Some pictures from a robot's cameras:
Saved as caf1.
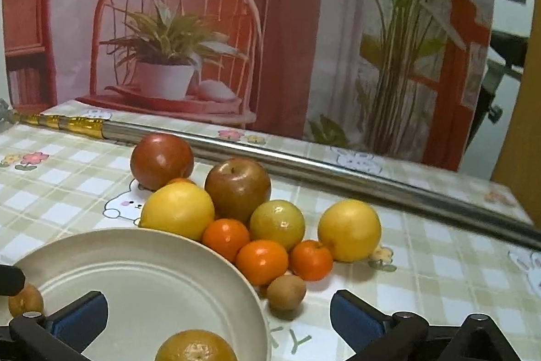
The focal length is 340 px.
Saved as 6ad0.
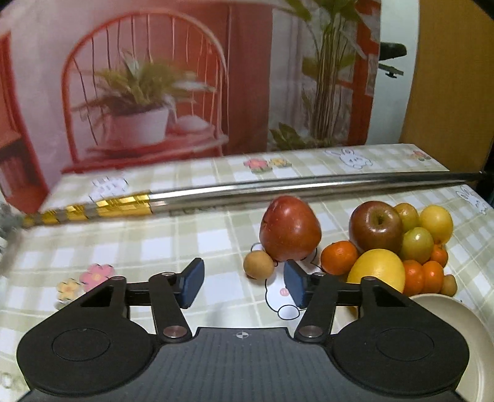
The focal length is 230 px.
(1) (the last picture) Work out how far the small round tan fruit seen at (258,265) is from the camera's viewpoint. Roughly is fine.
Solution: about 196 mm
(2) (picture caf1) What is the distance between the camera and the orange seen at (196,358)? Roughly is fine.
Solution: about 154 mm
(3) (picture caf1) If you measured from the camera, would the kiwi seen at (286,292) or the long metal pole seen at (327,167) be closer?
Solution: the kiwi
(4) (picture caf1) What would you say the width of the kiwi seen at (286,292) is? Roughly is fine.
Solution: about 30 mm
